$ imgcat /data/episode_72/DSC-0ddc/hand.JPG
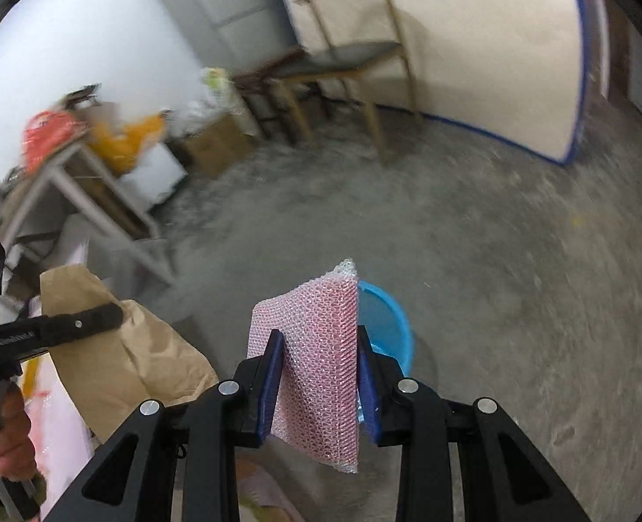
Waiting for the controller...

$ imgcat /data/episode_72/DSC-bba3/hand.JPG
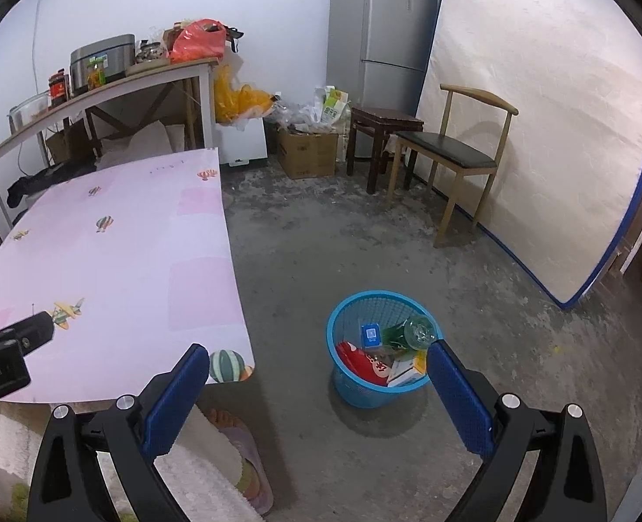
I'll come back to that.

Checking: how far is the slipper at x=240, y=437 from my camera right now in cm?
Estimated at 48.2cm.

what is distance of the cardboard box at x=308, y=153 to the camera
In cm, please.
146.6cm, roughly.

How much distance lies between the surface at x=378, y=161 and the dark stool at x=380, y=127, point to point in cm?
That's roughly 19.6cm.

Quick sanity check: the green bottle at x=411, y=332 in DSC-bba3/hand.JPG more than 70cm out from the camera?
no

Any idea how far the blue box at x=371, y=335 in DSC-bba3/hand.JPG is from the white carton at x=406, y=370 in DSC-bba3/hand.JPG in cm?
It comes to 9.6cm.

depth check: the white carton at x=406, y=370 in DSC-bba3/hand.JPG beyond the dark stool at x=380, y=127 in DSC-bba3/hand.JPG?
no

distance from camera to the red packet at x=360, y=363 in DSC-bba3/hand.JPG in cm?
Approximately 49.9cm.

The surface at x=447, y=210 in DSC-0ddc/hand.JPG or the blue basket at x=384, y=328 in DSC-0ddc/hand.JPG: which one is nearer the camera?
The blue basket at x=384, y=328 in DSC-0ddc/hand.JPG, it seems.

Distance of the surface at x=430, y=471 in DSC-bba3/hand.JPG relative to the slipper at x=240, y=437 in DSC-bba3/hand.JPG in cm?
Looks like 45.8cm.

